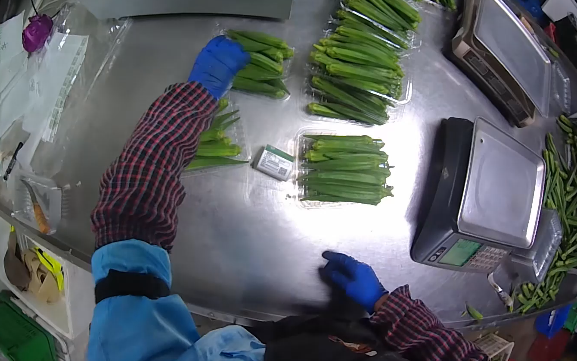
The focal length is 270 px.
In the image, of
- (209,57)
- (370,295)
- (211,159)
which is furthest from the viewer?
(211,159)

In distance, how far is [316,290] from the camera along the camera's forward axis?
527 mm

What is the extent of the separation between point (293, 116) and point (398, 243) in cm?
35.3

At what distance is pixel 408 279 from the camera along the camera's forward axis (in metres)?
0.539

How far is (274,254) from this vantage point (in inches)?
20.29

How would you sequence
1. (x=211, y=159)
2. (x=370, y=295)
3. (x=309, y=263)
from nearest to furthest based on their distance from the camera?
1. (x=370, y=295)
2. (x=211, y=159)
3. (x=309, y=263)

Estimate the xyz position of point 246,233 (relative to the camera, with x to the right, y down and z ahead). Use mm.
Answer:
(-81, 103, 507)

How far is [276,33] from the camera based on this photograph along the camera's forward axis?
0.499 meters

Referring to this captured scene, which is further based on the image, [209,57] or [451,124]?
[451,124]

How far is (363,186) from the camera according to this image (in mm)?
452

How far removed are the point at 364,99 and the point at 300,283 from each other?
0.384 meters

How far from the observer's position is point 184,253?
50.3cm

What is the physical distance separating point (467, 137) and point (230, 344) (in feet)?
1.839

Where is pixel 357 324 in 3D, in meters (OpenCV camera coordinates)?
(0.122, 0.253, 0.406)

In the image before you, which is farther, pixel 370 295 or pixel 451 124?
pixel 451 124

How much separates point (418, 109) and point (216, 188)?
0.463 metres

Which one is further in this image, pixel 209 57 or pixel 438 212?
pixel 438 212

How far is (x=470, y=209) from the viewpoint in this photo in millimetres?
438

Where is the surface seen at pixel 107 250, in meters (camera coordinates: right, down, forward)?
(-0.173, 0.069, 0.206)

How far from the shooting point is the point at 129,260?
8.02 inches

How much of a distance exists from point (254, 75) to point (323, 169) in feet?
0.724

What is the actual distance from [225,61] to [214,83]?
0.040 m

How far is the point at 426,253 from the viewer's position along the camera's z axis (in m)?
0.506
